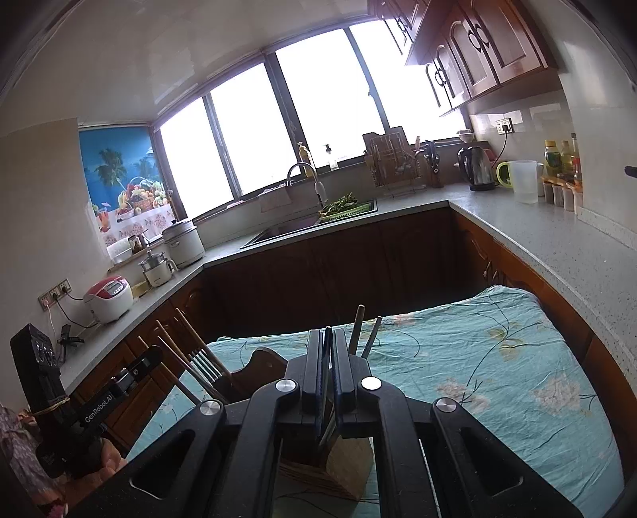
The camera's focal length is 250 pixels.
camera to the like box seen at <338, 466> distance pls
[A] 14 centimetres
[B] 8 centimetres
A

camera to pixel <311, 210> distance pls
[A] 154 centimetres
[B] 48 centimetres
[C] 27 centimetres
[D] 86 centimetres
A

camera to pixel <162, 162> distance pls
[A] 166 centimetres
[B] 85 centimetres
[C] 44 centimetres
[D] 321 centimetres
A

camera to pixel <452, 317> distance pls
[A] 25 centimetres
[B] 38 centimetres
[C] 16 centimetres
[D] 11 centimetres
B

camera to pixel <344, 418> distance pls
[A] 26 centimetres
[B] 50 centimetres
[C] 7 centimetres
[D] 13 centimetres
C

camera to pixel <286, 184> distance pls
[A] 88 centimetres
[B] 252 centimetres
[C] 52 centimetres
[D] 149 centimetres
D

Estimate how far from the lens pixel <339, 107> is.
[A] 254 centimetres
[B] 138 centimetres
B

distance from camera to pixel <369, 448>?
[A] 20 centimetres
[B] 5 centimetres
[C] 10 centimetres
A

